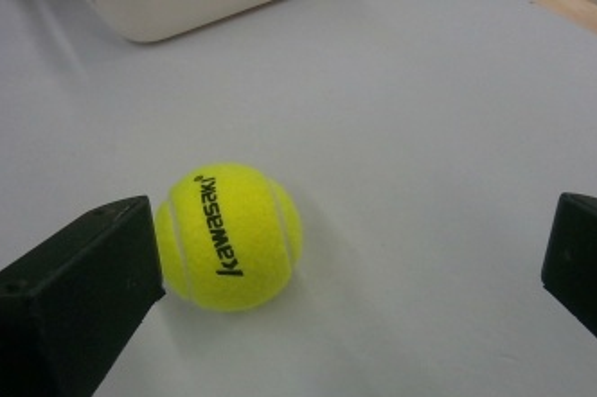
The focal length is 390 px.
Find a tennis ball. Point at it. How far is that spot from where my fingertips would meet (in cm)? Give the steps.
Where the fingertips would meet: pixel (353, 238), depth ≈ 11.2 cm
Tennis ball: pixel (227, 220), depth ≈ 15.1 cm
Forward = object depth − fingertip depth = 15.1 − 11.2 = 3.9 cm
Right of the fingertips ≈ -4.6 cm
Down from the fingertips ≈ -0.5 cm
Total distance = √(forward² + right² + down²) = √(3.9² + (-4.6)² + (-0.5)²) = 6.1 cm
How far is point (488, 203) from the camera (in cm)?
23.9
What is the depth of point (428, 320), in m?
0.195
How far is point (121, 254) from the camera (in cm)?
7.5
